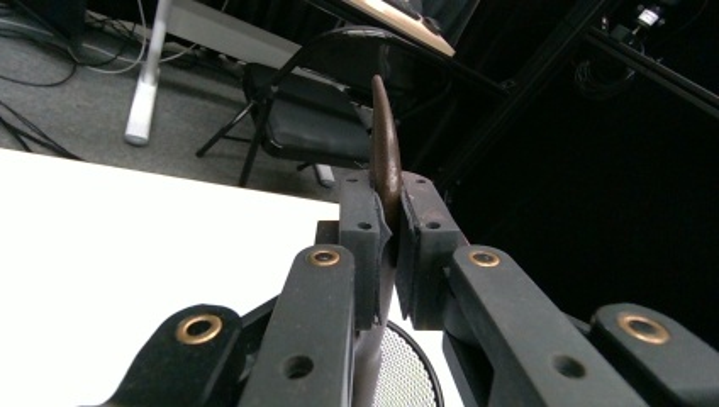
Q1. Depth check: is point (263, 172) in front of point (253, 150) from the camera's point of view?
A1. nope

Q2. which of point (631, 204) and point (183, 56) does the camera see from farther away
A2. Probably point (183, 56).

Q3. What's the distance to point (714, 228) from the camera position in millimetres?
A3. Maybe 846 mm.

Q4. Checking: how far is point (24, 367) from my camera right now in millimetres?
A4. I'd say 209 mm.

